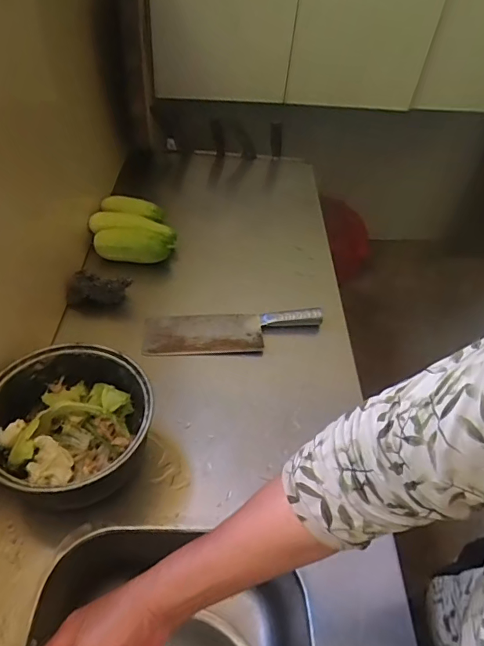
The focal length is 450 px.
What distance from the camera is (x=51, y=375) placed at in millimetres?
632

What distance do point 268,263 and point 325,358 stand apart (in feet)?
0.853

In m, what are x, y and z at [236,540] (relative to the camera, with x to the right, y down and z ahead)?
(-0.005, 0.179, 0.370)

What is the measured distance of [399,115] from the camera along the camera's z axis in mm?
1436

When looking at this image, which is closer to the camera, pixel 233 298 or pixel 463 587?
pixel 463 587

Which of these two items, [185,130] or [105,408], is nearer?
[105,408]

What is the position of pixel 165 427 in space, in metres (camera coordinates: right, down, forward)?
(-0.113, 0.154, 0.662)

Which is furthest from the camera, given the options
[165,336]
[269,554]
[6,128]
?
[6,128]

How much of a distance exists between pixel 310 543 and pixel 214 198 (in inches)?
43.40

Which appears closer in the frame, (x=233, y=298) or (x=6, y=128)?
(x=233, y=298)

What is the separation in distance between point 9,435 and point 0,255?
0.493 m

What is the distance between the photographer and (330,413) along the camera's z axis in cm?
70.3

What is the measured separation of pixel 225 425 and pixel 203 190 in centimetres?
83.2

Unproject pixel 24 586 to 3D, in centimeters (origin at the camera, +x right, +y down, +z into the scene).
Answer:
(-24.9, 30.1, 50.5)

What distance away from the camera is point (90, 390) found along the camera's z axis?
2.094 feet

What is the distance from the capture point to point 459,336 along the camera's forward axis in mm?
1800

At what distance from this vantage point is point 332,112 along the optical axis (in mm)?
1406

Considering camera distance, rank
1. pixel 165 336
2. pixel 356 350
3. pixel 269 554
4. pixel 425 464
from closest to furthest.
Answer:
1. pixel 425 464
2. pixel 269 554
3. pixel 165 336
4. pixel 356 350

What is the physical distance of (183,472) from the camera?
2.013 ft

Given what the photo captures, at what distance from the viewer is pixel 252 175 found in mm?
1263

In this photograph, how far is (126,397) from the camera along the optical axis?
24.75 inches

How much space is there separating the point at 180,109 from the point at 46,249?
1.798 feet

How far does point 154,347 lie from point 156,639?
17.51 inches
